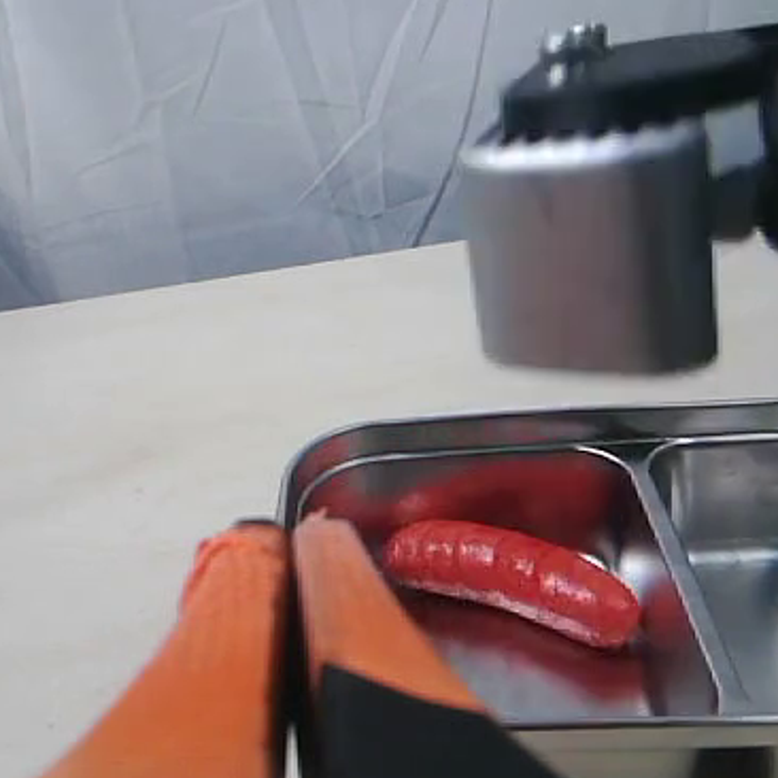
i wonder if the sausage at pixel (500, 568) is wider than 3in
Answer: No
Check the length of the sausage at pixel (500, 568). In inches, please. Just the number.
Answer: 3.7
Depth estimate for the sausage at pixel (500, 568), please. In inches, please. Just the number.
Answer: 15.2
